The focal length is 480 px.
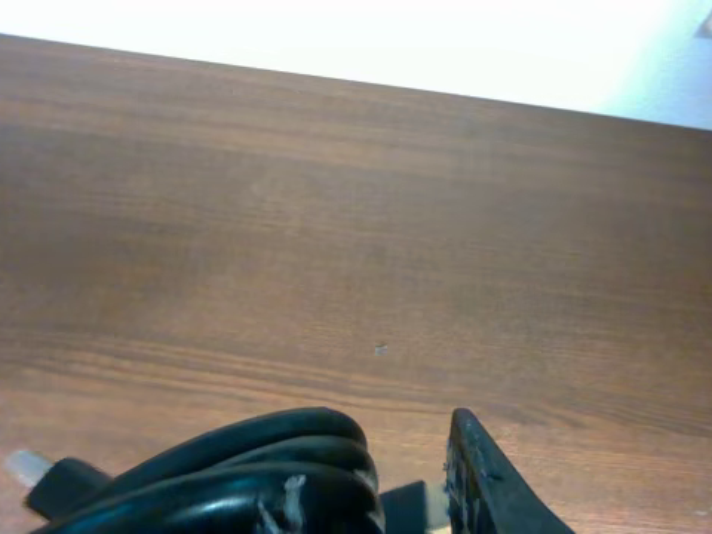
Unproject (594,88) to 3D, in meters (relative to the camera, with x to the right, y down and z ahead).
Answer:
(0.308, -0.231, 0.596)

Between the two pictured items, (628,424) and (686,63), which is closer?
(628,424)

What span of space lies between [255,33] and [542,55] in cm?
35.0

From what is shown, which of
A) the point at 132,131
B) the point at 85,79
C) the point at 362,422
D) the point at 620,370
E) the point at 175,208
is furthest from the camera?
the point at 85,79

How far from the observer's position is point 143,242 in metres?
0.49

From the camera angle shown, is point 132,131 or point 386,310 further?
point 132,131

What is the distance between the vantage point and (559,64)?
57.4 centimetres

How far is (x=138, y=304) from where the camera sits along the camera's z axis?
1.501ft

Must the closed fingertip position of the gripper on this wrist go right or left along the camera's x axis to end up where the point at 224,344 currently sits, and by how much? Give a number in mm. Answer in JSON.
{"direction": "left", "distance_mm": 124}

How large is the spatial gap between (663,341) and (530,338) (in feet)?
0.46

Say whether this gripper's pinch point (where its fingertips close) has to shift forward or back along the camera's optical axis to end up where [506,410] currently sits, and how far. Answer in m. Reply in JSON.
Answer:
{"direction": "forward", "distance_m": 0.326}

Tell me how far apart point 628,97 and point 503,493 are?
2.244 feet

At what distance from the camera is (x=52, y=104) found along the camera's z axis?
0.58 meters

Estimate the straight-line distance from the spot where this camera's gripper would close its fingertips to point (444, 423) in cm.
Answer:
34.0

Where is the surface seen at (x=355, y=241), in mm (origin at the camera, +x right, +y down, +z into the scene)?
(0, -27, 504)

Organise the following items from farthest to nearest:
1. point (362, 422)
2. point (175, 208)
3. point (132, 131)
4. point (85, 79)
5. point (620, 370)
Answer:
1. point (85, 79)
2. point (132, 131)
3. point (175, 208)
4. point (620, 370)
5. point (362, 422)

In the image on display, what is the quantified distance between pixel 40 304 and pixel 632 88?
2.301ft

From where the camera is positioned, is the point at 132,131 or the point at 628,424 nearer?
the point at 628,424

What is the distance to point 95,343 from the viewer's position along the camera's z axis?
43.7 cm

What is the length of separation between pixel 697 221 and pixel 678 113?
0.550 feet

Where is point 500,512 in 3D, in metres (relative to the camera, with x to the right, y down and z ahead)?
(0.018, 0.030, 0.057)

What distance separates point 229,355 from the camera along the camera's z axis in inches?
17.19

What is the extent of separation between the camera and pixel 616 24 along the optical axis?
0.52m

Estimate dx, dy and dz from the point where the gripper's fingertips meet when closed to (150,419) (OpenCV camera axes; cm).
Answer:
(-17.4, 9.0, 31.1)

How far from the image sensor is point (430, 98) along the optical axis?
2.043ft

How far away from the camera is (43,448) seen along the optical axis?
1.289 feet

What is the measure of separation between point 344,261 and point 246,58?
0.32 meters
